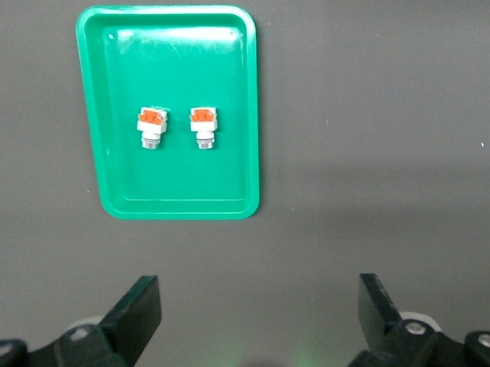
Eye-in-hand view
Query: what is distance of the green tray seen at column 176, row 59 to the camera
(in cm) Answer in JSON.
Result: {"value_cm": 53.8}
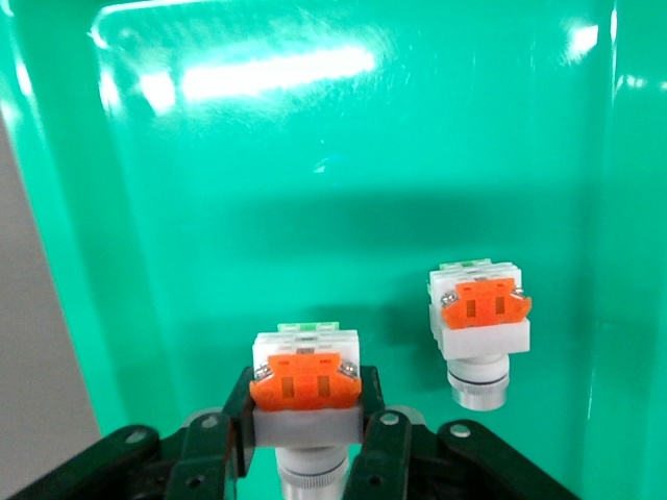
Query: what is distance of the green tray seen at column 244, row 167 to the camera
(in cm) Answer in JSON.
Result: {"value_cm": 18.1}
